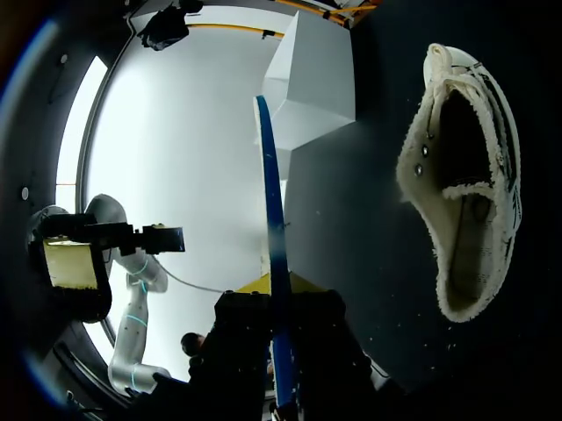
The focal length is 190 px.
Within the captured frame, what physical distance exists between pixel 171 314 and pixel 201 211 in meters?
0.98

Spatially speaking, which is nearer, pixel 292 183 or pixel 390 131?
pixel 390 131

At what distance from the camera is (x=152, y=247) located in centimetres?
13.5

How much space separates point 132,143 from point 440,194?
70.09 inches

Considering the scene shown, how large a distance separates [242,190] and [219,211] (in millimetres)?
247

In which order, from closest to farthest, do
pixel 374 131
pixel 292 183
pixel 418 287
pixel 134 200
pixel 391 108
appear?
1. pixel 418 287
2. pixel 391 108
3. pixel 374 131
4. pixel 292 183
5. pixel 134 200

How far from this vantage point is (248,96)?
4.435 feet

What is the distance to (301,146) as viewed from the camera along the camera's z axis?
0.57 meters

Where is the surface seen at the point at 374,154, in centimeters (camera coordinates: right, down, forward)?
(15.0, -8.7, 26.5)

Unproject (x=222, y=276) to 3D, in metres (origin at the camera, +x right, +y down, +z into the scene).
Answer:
(-0.485, 0.558, 1.392)

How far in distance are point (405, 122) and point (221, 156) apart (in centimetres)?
134.7

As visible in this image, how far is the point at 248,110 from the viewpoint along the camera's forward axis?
53.83 inches

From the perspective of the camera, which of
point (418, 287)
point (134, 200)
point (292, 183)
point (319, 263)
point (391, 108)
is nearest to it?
point (418, 287)

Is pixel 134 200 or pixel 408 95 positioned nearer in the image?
pixel 408 95

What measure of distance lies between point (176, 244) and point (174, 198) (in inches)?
53.67

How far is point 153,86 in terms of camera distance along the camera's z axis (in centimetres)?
110.0

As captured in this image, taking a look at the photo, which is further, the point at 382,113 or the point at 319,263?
the point at 319,263

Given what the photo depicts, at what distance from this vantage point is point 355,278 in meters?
0.29

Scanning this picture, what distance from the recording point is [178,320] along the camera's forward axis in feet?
4.06

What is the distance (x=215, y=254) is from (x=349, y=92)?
4.582 feet

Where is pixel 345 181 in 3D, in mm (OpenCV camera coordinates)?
(123, -53, 341)

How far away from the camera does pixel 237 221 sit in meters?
1.42

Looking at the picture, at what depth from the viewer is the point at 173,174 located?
1253 mm
